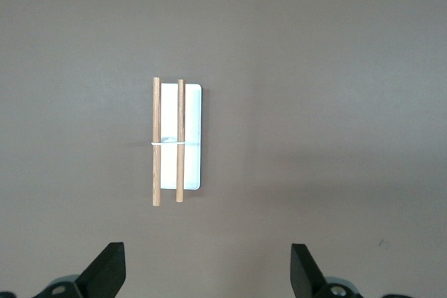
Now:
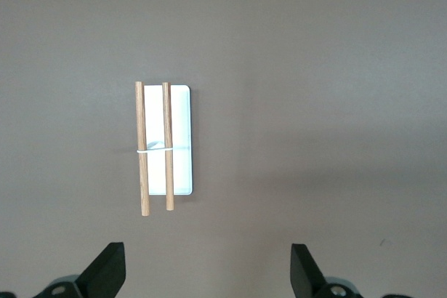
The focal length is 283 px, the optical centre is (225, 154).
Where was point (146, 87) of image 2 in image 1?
[162, 84]
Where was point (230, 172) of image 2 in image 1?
[236, 169]
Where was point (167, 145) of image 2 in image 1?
[180, 138]
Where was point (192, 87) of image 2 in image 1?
[203, 86]
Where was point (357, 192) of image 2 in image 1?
[358, 193]
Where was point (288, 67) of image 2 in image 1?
[295, 71]
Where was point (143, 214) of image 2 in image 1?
[154, 204]
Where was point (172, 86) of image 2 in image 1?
[186, 84]
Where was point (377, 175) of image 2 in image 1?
[377, 177]
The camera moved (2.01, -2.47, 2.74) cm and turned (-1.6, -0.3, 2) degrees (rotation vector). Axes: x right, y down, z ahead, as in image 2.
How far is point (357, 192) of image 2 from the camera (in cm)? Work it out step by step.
In image 1: (358, 193)
Lens distortion: small
Without the rotation = (358, 193) rotated by (1.6, 0.3, -2) degrees = (361, 180)
Shift in y = 180 - 192 = -12 px
Pixels from centre = 180 - 154 = 26 px
Depth = (focal length × move down - pixels from centre × move ahead) / shift = (283 × (-2.47) - 26 × 2.74) / (-12) = (-699.01 - 71.24) / (-12) = -770.25 / (-12) = 64.2 cm
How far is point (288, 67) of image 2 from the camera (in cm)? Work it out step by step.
In image 1: (295, 71)
Lens distortion: small
Without the rotation = (295, 71) rotated by (1.6, 0.3, -2) degrees = (294, 60)
Shift in y = 60 - 67 = -7 px, too small to triangulate
Depth by eye ≈ 60.2 cm
